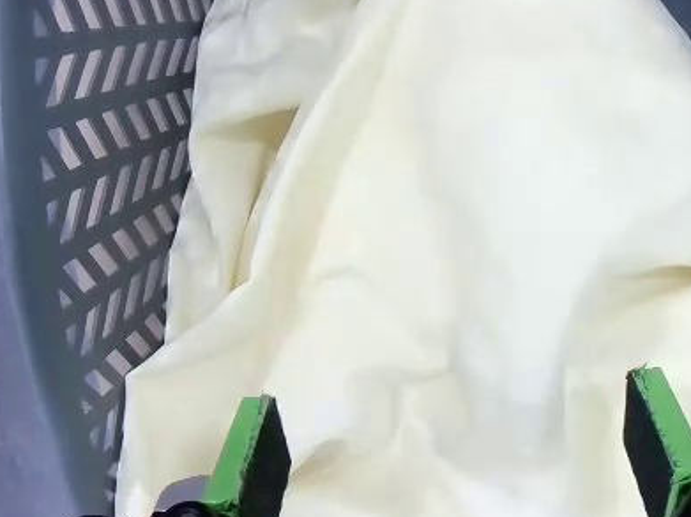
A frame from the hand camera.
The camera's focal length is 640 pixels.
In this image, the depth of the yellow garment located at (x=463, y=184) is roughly fifteen centimetres.
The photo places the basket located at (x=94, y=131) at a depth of seventeen centimetres.
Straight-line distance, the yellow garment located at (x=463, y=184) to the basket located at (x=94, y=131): ten centimetres.
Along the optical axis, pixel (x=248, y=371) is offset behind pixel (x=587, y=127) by five centimetres.
